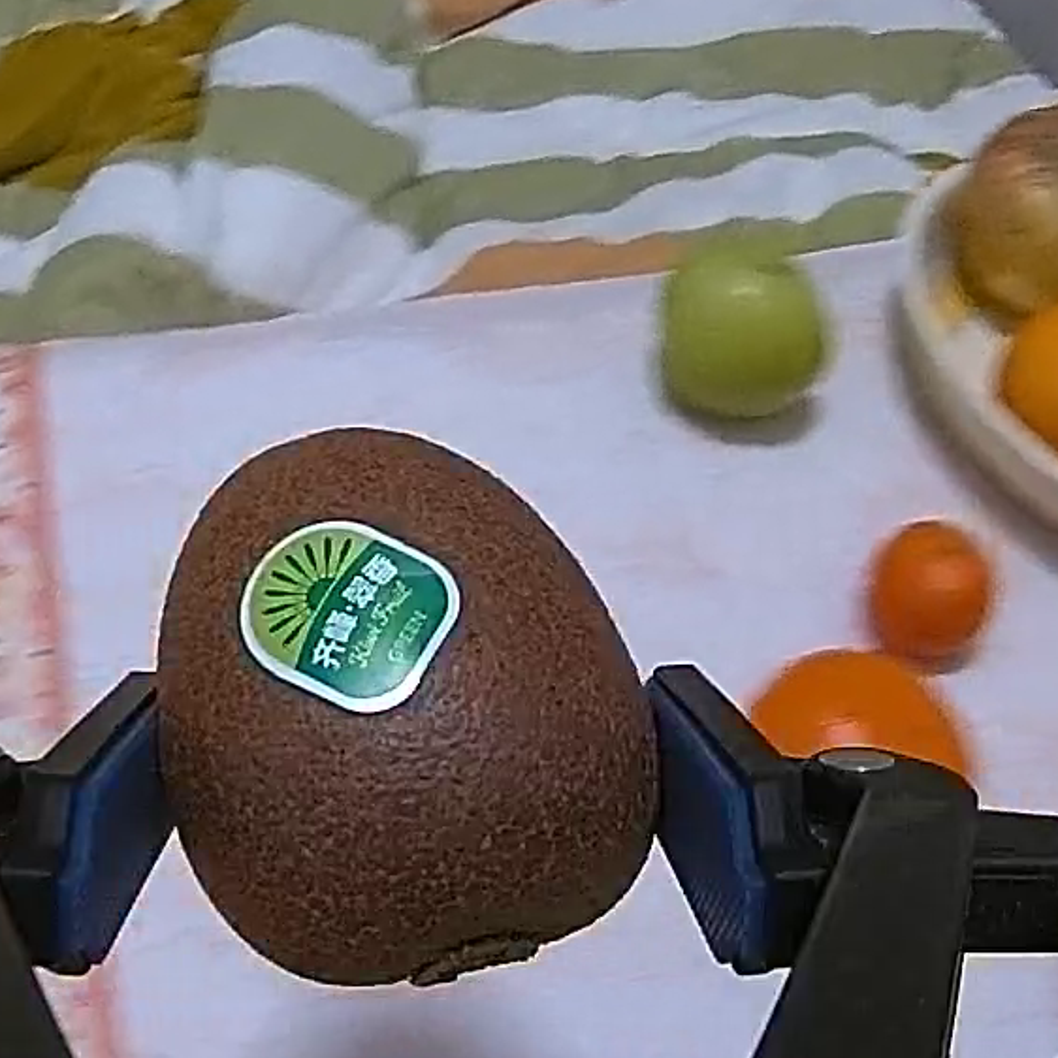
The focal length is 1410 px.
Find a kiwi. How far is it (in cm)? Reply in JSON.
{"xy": [403, 735], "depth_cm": 12.3}
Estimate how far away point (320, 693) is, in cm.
12.5
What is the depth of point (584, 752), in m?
0.129
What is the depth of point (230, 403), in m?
0.395
